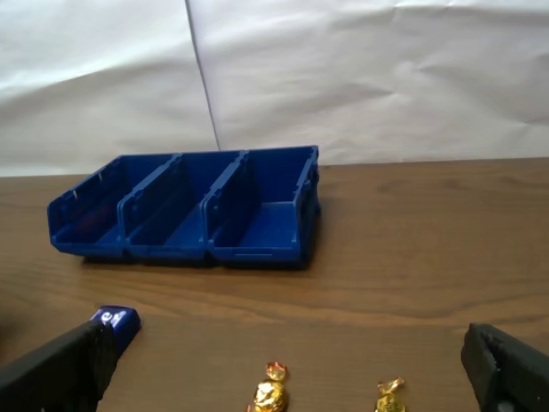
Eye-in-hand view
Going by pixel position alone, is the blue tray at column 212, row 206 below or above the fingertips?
above
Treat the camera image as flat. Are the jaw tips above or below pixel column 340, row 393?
above
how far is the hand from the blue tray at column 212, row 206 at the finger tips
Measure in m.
approx. 0.305 meters
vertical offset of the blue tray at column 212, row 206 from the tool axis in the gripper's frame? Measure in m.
down 0.109 meters
